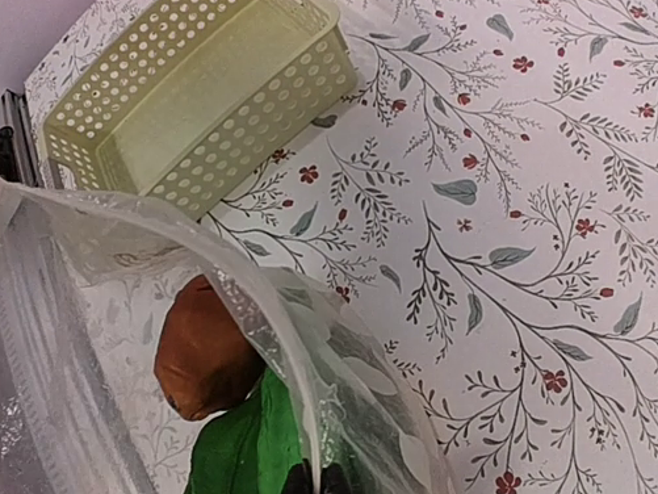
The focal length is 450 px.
what depth is the surface at (45, 67) at
60.7 cm
From the camera's viewpoint, is the surface at (612, 42) closer in than the surface at (118, 440)?
yes
I'm trying to figure out if the surface at (80, 327) or the surface at (460, 80) is closer to the camera. Which?
the surface at (460, 80)
Can you tell how far the surface at (472, 142) is from the camera?
32.1 cm
Distance of the surface at (96, 321) from camera < 65 cm?
yes
